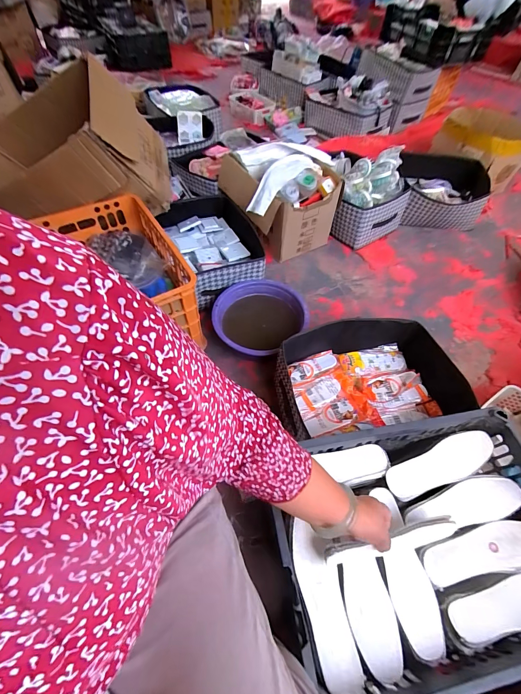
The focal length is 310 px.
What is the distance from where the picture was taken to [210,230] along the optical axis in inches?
47.29

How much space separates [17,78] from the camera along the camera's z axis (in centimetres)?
131.0

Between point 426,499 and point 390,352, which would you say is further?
point 390,352

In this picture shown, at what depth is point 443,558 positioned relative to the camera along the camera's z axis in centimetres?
52.0

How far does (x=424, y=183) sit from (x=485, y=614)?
1.638 meters

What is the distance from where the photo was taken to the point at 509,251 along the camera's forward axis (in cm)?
132.0

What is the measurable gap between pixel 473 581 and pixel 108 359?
67.5 cm

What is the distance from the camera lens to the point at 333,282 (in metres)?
1.189

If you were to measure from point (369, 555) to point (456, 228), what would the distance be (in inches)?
57.67

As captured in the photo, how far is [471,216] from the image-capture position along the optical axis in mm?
1371

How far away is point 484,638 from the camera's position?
454mm

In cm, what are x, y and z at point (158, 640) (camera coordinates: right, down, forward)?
(-9.5, 27.3, 28.6)

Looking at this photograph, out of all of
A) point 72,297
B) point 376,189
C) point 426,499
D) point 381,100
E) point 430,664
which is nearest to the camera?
point 72,297

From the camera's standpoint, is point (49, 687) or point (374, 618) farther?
point (374, 618)

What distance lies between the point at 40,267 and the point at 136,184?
101.2 centimetres

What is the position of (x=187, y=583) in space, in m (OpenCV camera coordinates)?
(-0.073, 0.237, 0.308)

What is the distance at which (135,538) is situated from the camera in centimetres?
19.5

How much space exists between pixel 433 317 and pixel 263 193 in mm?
745

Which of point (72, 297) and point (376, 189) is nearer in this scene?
point (72, 297)

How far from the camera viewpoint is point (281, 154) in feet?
3.681

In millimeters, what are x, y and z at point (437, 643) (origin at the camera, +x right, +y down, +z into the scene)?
(262, 439, 454)

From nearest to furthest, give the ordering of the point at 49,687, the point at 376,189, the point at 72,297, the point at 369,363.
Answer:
the point at 72,297 < the point at 49,687 < the point at 369,363 < the point at 376,189

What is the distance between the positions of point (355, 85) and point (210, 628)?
2.238 meters
